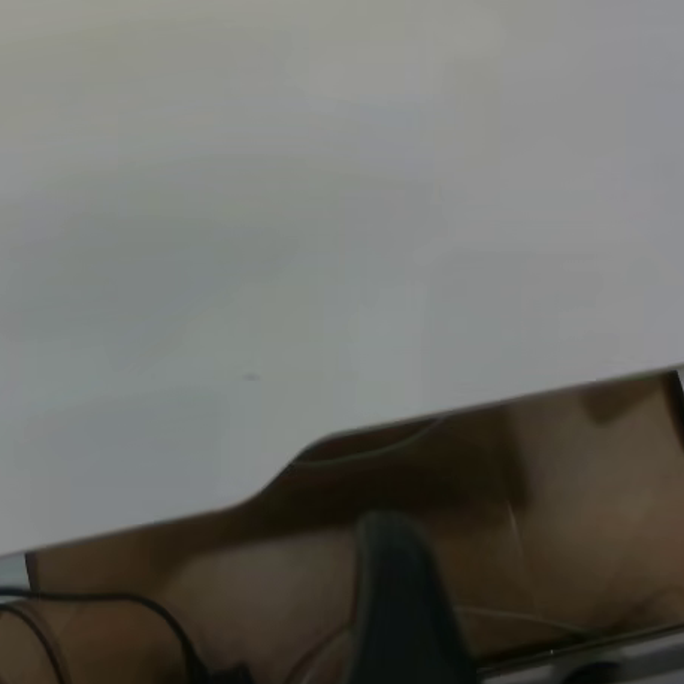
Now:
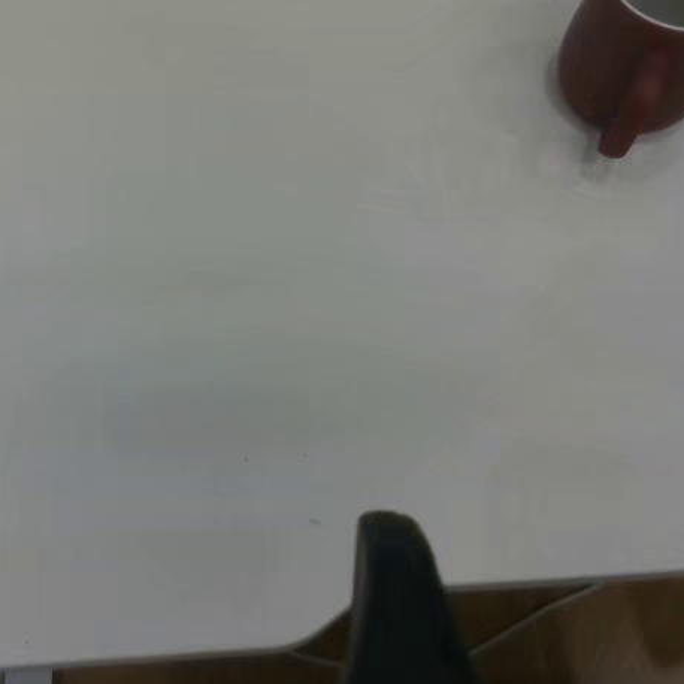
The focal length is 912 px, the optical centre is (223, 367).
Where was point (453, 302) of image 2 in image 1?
[378, 115]
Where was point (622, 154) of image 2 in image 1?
out of view
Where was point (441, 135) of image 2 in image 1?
out of view
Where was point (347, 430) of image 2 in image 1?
[277, 273]
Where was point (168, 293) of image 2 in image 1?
[65, 141]
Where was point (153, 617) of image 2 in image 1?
[99, 493]
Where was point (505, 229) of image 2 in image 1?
[428, 22]
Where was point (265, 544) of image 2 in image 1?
[205, 404]
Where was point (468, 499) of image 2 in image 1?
[408, 330]
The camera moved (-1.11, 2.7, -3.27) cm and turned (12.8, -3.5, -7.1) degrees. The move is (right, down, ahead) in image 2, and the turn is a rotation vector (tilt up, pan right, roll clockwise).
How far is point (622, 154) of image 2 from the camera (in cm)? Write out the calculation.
Same point in image 1: out of view, so can't triangulate
Depth by eye ≈ 54.8 cm
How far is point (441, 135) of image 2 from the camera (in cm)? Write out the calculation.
Same point in image 1: out of view, so can't triangulate
Depth by eye ≈ 57.2 cm
